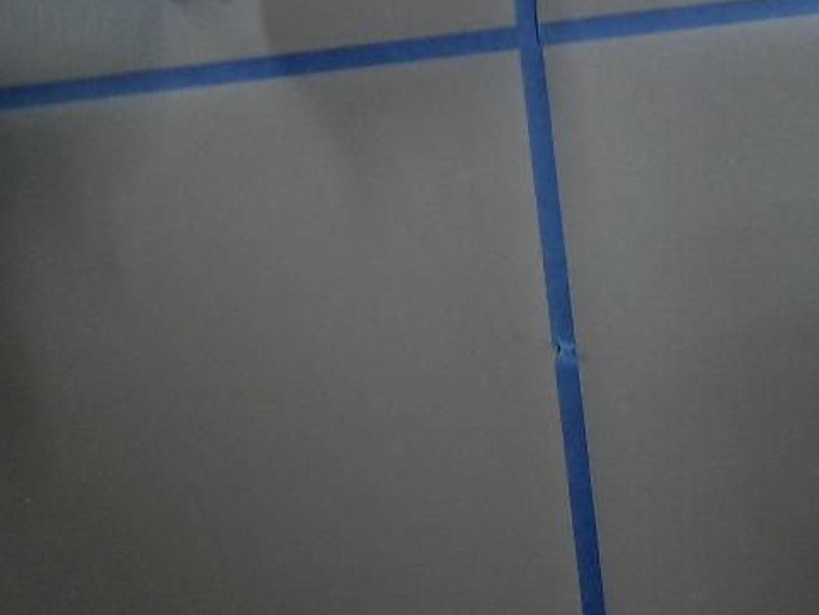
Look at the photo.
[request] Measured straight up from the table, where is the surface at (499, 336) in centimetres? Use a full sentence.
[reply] Relative to the table, the height of the surface at (499, 336) is 0.0 centimetres.
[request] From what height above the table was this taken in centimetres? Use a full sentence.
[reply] The camera is 33.8 centimetres above the table.
